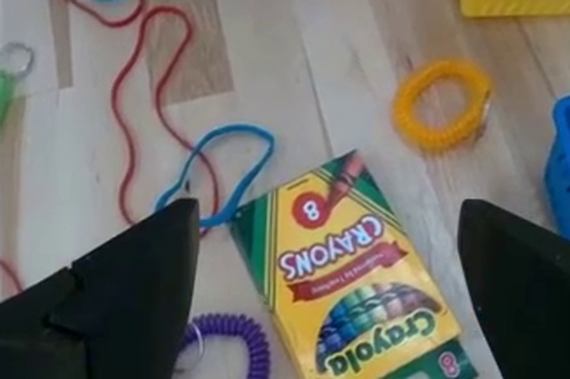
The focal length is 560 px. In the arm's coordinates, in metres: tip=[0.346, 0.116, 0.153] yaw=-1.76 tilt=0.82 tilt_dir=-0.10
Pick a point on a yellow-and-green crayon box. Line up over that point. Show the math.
Yellow-and-green crayon box: pixel (366, 322)
Going straight down, the gripper lands at: (332, 322)
Gap right in the image ≈ 0.014 m
Gap up in the image ≈ 0.000 m
Image right, in the arm's axes = (cos(yaw), sin(yaw)) = (cos(-1.76), sin(-1.76)) = (-0.188, -0.982)
Image up, in the arm's axes = (-sin(yaw), cos(yaw)) = (0.982, -0.188)
Move = gap right × image right + gap up × image up = 0.014 × (-0.188, -0.982) + 0.000 × (0.982, -0.188) = (-0.003, -0.014) m
Target = tip + move = (0.346, 0.116) + (-0.003, -0.014) = (0.343, 0.102) m
Distance to move = √((-0.003)² + (-0.014)²) = 0.014 m
Lined up before moving (within 0.02 m)? 0.014 < 0.02, so yes
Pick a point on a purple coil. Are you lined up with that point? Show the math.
Purple coil: pixel (219, 324)
Going straight down, the gripper lands at: (332, 322)
Gap right in the image ≈ -0.052 m
Gap up in the image ≈ 0.000 m
Image right, in the arm's axes = (cos(yaw), sin(yaw)) = (cos(-1.76), sin(-1.76)) = (-0.188, -0.982)
Image up, in the arm's axes = (-sin(yaw), cos(yaw)) = (0.982, -0.188)
Move = gap right × image right + gap up × image up = -0.052 × (-0.188, -0.982) + 0.000 × (0.982, -0.188) = (0.010, 0.051) m
Target = tip + move = (0.346, 0.116) + (0.010, 0.051) = (0.356, 0.167) m
Distance to move = √(0.010² + 0.051²) = 0.052 m
Lined up (within 0.02 m)? 0.052 ≥ 0.02, so no
